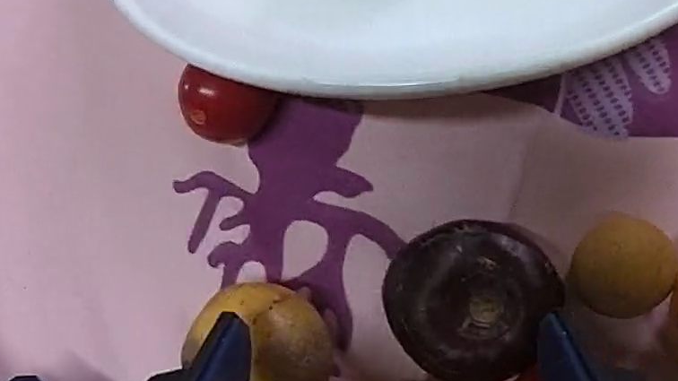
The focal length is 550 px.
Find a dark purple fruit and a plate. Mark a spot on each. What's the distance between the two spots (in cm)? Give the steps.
Dark purple fruit: at (472, 302), depth ≈ 12.6 cm
Plate: at (402, 25), depth ≈ 16.0 cm
Gap across the image ≈ 7.6 cm
Depth gap = 16.0 - 12.6 = 3.4 cm
Total distance = √(gap across the image² + depth gap²) = √(7.6² + 3.4²) = 8.3 cm
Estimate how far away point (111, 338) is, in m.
0.17
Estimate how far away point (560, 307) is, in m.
0.13
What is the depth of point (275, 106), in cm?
16.9
